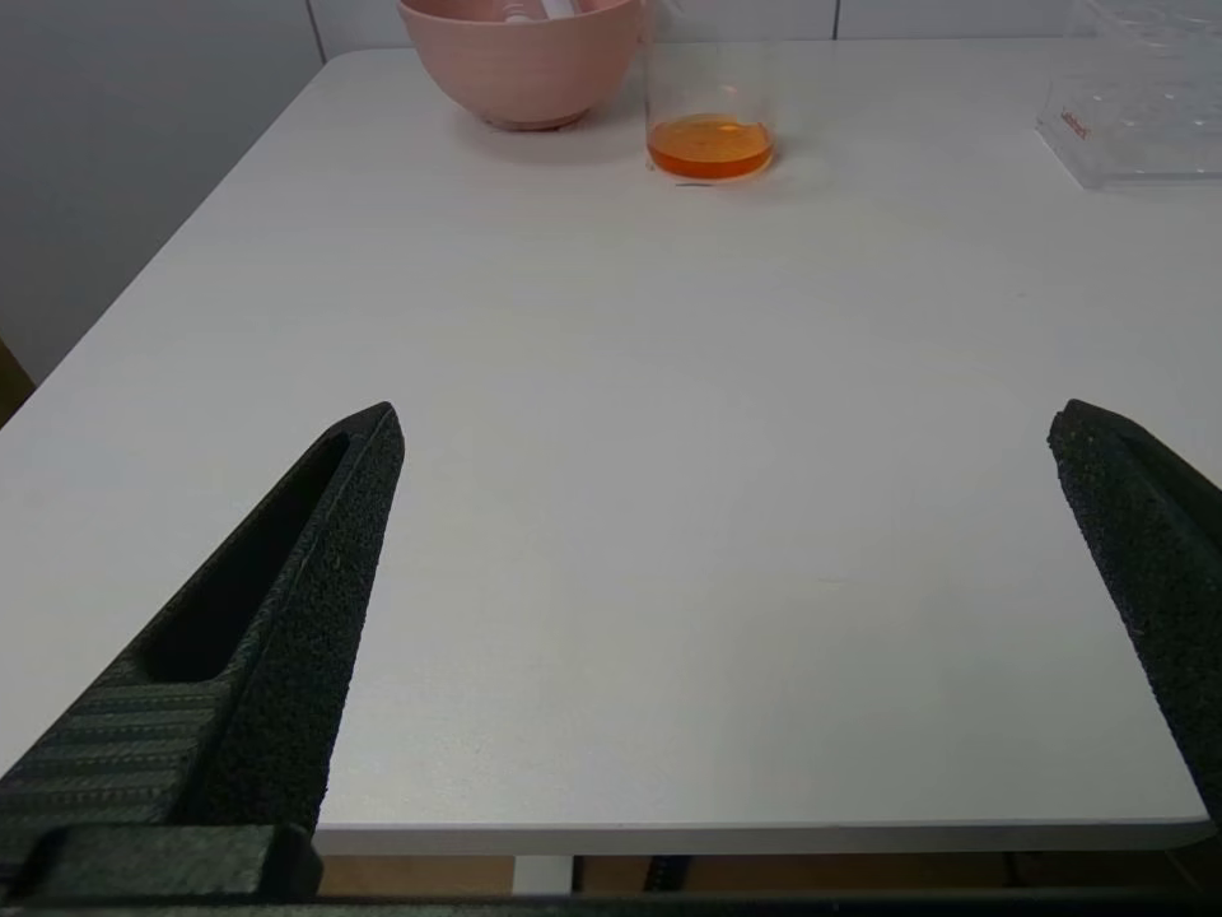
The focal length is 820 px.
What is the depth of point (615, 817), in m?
0.21
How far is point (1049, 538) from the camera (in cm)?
27.4
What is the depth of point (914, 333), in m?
0.35
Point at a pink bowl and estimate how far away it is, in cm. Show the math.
Location: (526, 71)
Endpoints: (424, 64), (629, 64)
Span in pixels = 629 - 424 = 205 px
True span ≈ 12.0 cm
Depth = focal length * true span / span in pixels = 820 * 12.0 / 205 = 48.0 cm
